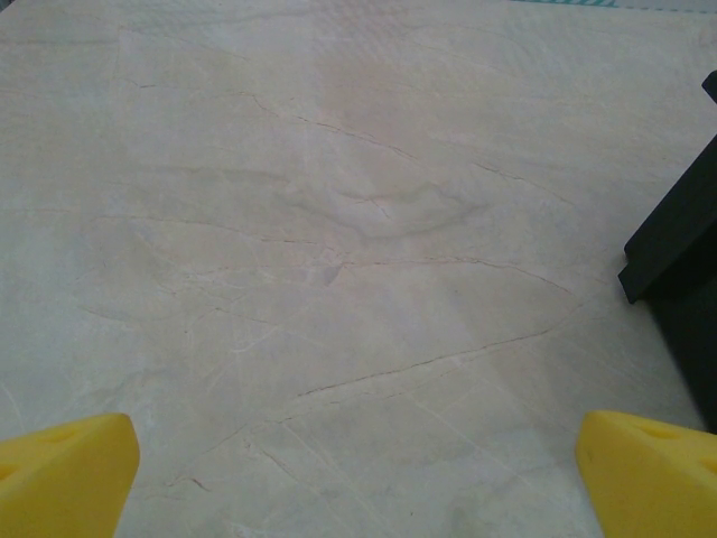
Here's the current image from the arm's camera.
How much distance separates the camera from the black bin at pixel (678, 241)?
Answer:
approximately 150 millimeters
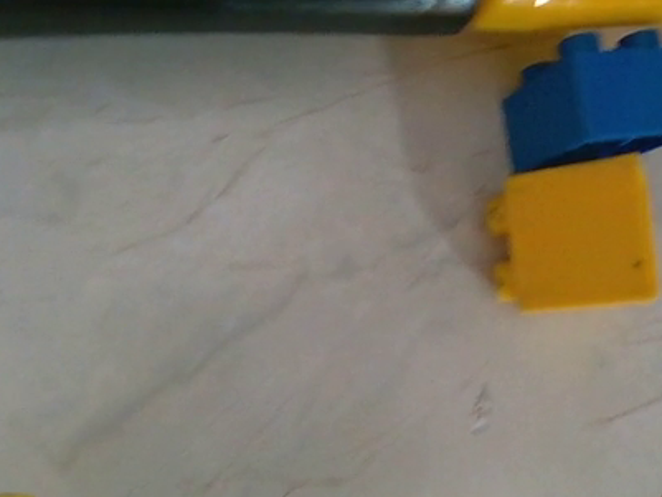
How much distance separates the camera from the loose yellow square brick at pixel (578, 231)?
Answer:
approximately 139 millimeters
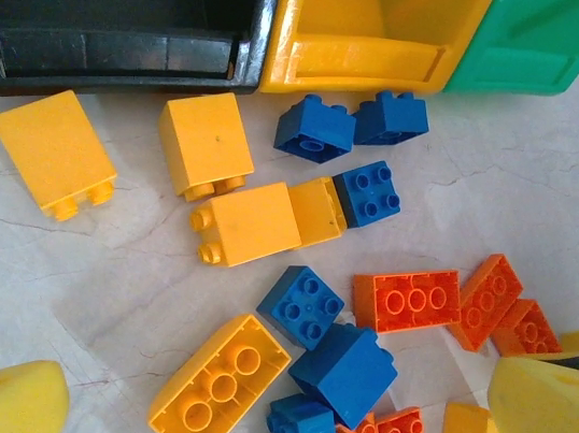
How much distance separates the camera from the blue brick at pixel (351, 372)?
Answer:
approximately 207 millimeters
